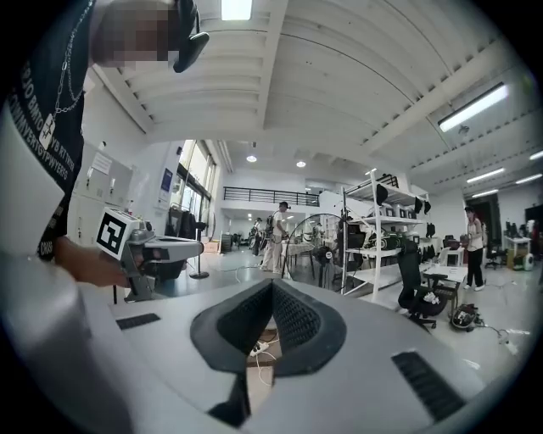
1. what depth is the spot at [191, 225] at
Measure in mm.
2796 mm
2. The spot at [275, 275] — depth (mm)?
2818 mm
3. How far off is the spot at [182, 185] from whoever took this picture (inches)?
139.3 in
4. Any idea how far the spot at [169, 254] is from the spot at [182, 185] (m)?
4.470 m
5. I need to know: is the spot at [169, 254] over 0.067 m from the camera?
yes
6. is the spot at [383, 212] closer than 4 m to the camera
yes
